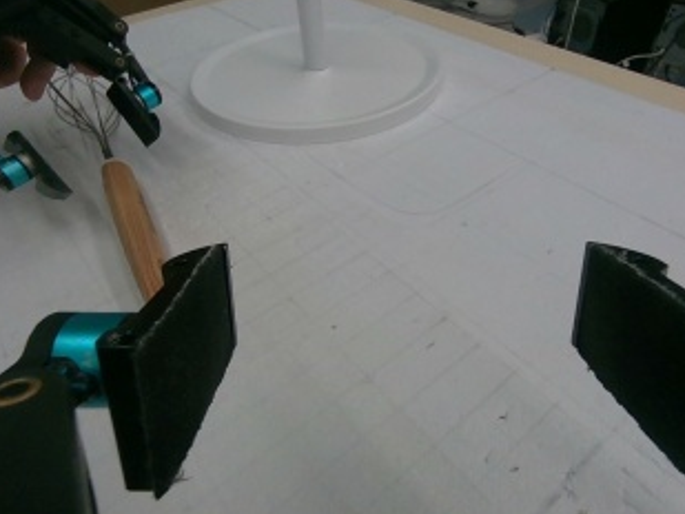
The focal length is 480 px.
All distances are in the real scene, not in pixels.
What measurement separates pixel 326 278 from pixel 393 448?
0.093m

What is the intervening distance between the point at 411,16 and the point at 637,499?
49.2 cm

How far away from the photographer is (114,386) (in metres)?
0.069

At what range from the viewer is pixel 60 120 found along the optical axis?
388mm

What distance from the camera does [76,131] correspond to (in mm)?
374

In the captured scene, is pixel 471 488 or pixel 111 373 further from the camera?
pixel 471 488

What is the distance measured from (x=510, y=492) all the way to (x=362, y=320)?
0.092 metres

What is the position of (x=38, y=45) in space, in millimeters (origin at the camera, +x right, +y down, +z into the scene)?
(-168, -117, 268)

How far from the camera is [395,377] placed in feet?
0.654

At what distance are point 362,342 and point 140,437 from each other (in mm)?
149

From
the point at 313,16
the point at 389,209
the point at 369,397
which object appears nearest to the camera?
the point at 369,397

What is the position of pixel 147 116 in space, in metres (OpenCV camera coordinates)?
(-0.119, -0.086, 0.295)

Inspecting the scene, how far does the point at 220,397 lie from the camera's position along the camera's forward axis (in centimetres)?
19.9

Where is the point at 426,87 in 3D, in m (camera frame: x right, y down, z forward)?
(0.065, -0.130, 0.366)

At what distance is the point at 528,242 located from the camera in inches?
9.87

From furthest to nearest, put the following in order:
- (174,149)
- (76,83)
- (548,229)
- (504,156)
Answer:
(76,83) > (174,149) > (504,156) > (548,229)

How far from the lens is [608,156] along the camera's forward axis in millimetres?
302

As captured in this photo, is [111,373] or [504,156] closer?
[111,373]

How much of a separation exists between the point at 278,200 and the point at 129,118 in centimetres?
10.6

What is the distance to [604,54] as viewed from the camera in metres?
1.455

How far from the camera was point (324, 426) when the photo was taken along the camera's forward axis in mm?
186

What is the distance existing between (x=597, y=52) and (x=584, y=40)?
0.175 feet
